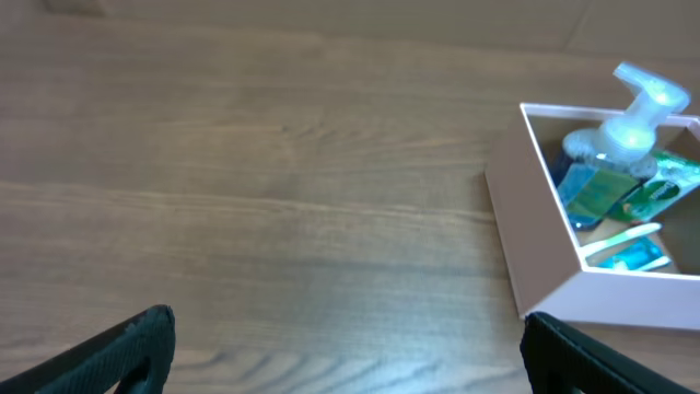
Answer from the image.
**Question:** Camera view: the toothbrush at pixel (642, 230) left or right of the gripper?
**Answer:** right

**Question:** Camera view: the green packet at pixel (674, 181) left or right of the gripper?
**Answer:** right

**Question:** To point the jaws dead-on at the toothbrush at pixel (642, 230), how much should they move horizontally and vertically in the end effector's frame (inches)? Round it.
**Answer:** 12 to the right; 5 down

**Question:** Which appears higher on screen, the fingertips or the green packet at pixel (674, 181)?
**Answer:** the green packet at pixel (674, 181)

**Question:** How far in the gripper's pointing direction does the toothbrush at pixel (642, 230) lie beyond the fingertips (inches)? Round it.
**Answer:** 10

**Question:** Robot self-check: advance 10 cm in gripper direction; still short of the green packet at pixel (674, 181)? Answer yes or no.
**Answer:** yes

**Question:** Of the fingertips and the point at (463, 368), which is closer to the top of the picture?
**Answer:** the fingertips

